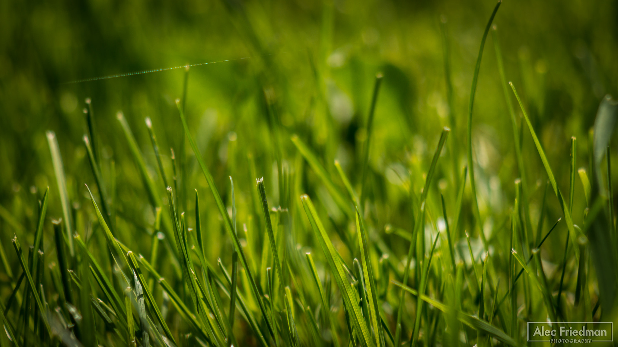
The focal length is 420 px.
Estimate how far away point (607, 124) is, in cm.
11.0
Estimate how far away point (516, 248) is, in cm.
11.5
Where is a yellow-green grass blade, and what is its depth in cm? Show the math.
Location: (226, 220)
Opposite edges: (176, 103), (274, 333)
Size in pixels = √((274 - 176)² + (333 - 103)²) = 250 px
True size ≈ 6.5 cm
Depth = focal length × true size / size in pixels = 420 × 6.5 / 250 = 10.9 cm
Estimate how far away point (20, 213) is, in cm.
14.9
